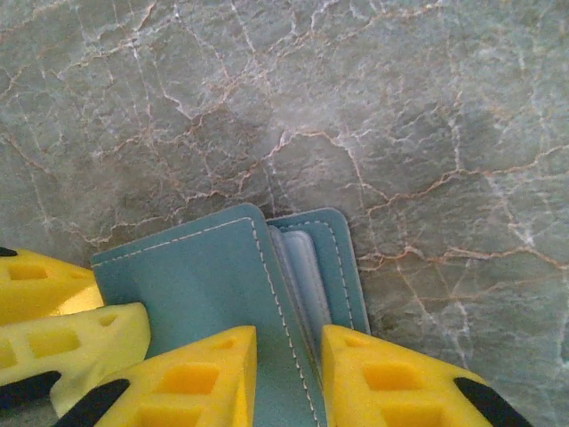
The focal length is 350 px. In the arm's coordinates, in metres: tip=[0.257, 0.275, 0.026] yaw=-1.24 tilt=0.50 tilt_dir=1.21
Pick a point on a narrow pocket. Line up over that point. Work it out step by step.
Narrow pocket: at (301, 268)
Where the gripper would land: (289, 341)
Offset right in the image ≈ 0.003 m
Offset up in the image ≈ 0.020 m
Image right, in the arm's axes = (cos(yaw), sin(yaw)) = (cos(-1.24), sin(-1.24)) = (0.325, -0.946)
Image up, in the arm's axes = (-sin(yaw), cos(yaw)) = (0.946, 0.325)
Move = offset right * image right + offset up * image up = 0.003 * (0.325, -0.946) + 0.020 * (0.946, 0.325) = (0.020, 0.004) m
New position = tip + move = (0.257, 0.275) + (0.020, 0.004) = (0.277, 0.279) m
Distance to move = sqrt(0.020^2 + 0.004^2) = 0.02040 m
Lined up before moving (within 0.02 m)? 0.02040 >= 0.02, so no
